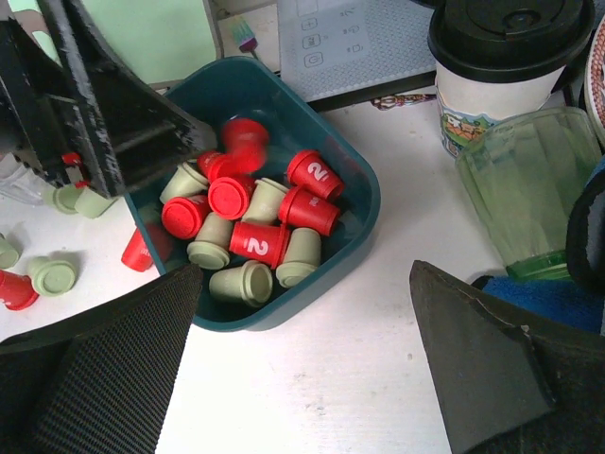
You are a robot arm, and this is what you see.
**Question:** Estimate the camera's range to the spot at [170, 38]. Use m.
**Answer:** Somewhere near 0.353 metres.

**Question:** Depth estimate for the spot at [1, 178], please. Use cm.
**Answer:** Looks like 37.5 centimetres.

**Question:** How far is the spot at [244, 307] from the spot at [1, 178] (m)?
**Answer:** It's about 0.300 metres.

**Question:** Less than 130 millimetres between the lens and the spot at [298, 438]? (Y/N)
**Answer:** N

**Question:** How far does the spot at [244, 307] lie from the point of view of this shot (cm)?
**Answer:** The depth is 28.7 centimetres.

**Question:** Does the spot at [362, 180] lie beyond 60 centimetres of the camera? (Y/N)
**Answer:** N

